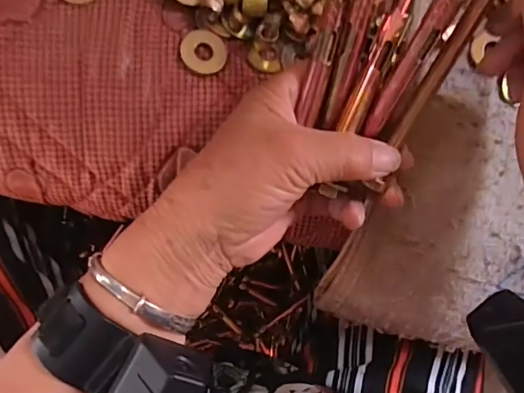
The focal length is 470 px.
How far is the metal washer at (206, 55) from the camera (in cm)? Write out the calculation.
Edge pixels: (179, 52), (228, 52)
Real span ≈ 2.7 cm
Span in pixels = 228 − 179 = 49 px
Depth = focal length × real span ÷ span in pixels = 470 × 2.7 ÷ 49 = 25.9 cm
